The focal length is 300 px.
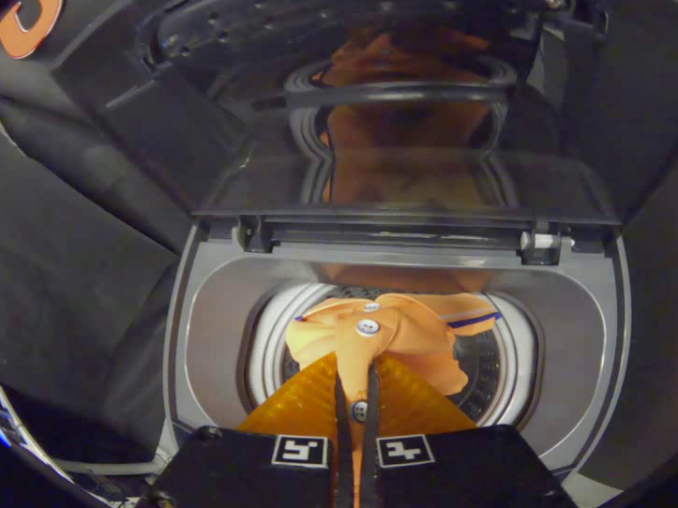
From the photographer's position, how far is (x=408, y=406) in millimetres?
93

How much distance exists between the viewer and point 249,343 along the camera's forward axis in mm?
258

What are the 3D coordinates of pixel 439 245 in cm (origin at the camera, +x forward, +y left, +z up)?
(18.4, -6.3, 0.6)

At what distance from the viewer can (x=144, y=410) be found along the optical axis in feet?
2.877

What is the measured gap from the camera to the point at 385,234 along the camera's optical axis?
0.641ft

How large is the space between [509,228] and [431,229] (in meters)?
0.051

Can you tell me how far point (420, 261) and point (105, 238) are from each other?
0.935 metres

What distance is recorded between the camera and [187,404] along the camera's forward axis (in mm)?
201

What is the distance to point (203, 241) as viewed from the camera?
24.0cm

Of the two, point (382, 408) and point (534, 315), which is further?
point (534, 315)

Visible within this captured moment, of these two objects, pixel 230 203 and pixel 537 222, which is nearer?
pixel 537 222

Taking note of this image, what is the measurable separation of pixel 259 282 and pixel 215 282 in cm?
4.1

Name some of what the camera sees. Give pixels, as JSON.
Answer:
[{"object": "lid", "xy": [389, 81]}, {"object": "washing machine", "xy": [399, 344]}]

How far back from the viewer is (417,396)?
0.098 m

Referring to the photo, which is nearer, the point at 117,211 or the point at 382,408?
the point at 382,408

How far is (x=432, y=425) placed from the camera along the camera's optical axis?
8.0 cm

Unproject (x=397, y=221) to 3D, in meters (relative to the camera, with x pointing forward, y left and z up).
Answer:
(0.187, -0.036, 0.023)

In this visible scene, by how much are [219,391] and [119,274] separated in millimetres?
862
